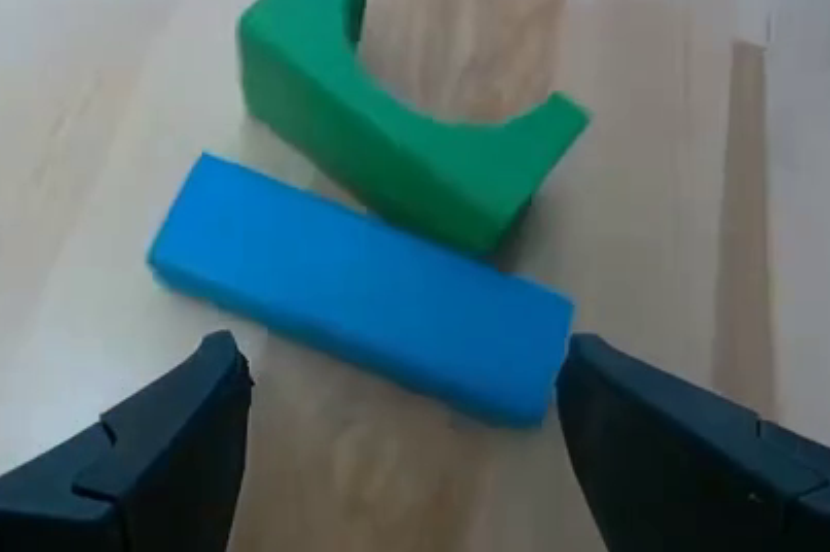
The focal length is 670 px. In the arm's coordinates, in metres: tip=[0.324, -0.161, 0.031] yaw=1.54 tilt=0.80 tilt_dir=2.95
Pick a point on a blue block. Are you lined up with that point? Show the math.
Blue block: pixel (361, 314)
Going straight down, the gripper lands at: (388, 384)
Gap right in the picture: about -0.006 m
Gap up in the picture: about 0.011 m
Picture right, in the arm's axes = (cos(yaw), sin(yaw)) = (cos(1.54), sin(1.54)) = (0.031, 1.000)
Picture up, in the arm's axes = (-sin(yaw), cos(yaw)) = (-1.000, 0.031)
Move = gap right * picture right + gap up * picture up = -0.006 * (0.031, 1.000) + 0.011 * (-1.000, 0.031) = (-0.011, -0.006) m
Target = tip + move = (0.324, -0.161) + (-0.011, -0.006) = (0.313, -0.167) m
Distance to move = sqrt((-0.011)^2 + (-0.006)^2) = 0.013 m
Lined up (within 0.02 m)? 0.013 < 0.02, so yes
